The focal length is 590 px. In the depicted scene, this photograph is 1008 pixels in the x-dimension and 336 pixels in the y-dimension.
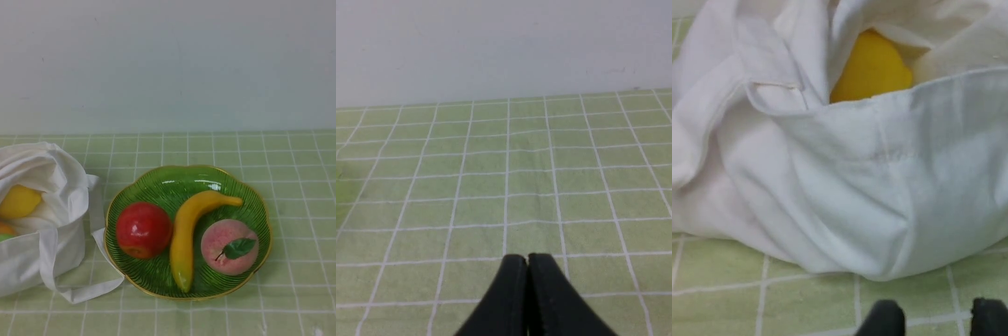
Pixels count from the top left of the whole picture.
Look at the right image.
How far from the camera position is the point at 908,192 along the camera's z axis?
0.271 meters

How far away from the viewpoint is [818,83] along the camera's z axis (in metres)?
0.275

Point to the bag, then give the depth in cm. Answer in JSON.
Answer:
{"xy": [923, 170], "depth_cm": 26.7}

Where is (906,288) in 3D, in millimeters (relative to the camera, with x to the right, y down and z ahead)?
(35, 64, 306)

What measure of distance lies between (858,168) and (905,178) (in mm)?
22

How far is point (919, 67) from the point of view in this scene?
1.226 feet

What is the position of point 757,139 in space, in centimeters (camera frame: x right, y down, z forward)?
(-3.9, -1.3, 29.1)

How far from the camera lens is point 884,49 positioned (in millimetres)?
353

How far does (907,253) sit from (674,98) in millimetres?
147

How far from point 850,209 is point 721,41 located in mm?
106

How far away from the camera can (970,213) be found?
0.278 meters

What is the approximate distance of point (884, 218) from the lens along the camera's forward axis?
274 millimetres

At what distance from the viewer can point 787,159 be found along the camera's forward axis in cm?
28.9

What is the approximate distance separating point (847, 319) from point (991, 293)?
0.076 meters

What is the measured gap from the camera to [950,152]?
0.270 meters
